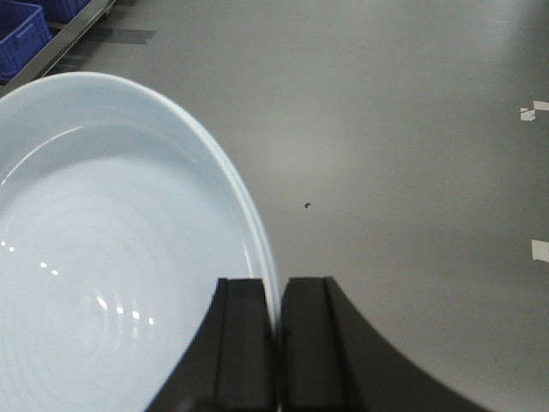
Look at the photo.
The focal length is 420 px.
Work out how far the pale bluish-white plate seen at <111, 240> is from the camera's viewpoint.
16.1 cm
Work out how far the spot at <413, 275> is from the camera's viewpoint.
123.3 cm
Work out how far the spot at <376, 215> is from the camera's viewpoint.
135.7 cm
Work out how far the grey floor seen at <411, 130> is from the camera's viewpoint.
156.4 cm
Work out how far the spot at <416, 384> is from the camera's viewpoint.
6.9 cm
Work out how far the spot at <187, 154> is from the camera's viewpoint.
14.2 cm
